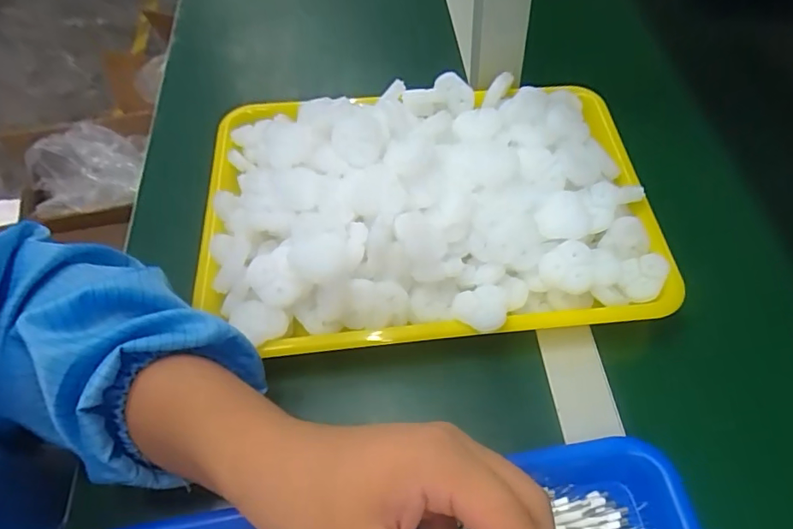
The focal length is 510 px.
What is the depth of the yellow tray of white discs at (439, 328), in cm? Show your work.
Endpoints: (191, 297), (669, 250)
Real size ≈ 35.9 cm
Size in pixels = √((669 − 191)² + (297 − 250)²) = 480 px
Distance from the camera = focal length × real size / size in pixels = 510 × 35.9 / 480 = 38.1 cm
